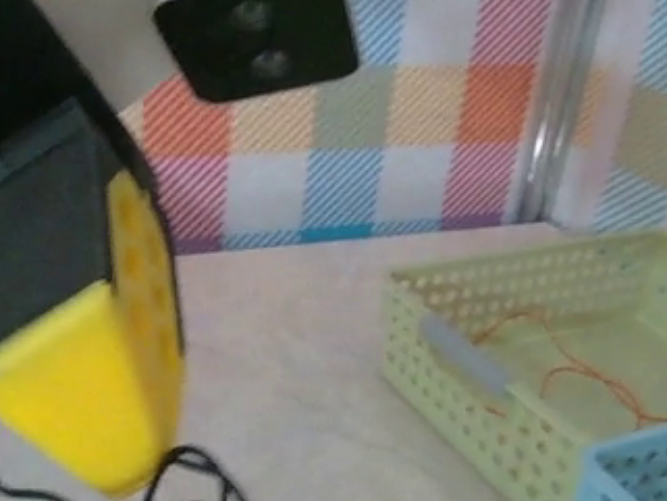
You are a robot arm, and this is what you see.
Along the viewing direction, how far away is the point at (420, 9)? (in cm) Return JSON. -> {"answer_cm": 82.5}
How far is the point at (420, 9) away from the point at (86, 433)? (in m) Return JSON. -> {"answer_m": 0.742}
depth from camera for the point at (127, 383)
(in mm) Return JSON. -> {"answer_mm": 147}
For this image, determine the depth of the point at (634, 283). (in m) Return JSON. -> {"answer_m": 0.724}
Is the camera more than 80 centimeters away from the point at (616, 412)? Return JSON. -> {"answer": false}
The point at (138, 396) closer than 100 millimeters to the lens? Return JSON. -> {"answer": false}
